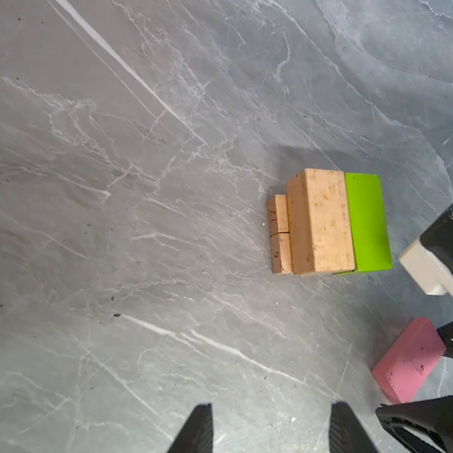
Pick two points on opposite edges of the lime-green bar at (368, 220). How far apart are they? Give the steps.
Physical size ≈ 6.1 cm
Edge pixels: (363, 173), (374, 271)
Size in pixels = √((374 − 363)² + (271 − 173)²) = 99 px
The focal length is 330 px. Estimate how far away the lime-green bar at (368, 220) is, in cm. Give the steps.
Depth = focal length × physical size ÷ size in pixels = 330 × 6.1 ÷ 99 = 20.3 cm
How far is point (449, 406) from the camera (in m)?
0.17
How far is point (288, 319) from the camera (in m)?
0.23
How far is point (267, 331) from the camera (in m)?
0.22
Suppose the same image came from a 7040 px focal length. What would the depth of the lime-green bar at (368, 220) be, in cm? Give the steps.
Depth = focal length × physical size ÷ size in pixels = 7040 × 6.1 ÷ 99 = 433.8 cm
